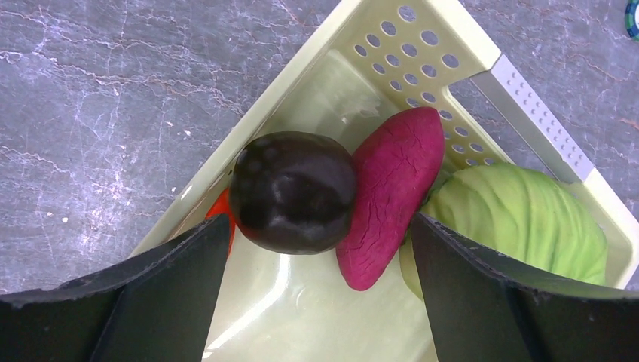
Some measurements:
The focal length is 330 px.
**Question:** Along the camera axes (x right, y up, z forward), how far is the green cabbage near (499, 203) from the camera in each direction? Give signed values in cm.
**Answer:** (8.0, -1.0, 14.7)

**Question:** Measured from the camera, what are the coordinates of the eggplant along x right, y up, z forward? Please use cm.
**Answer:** (-1.3, 0.1, 14.4)

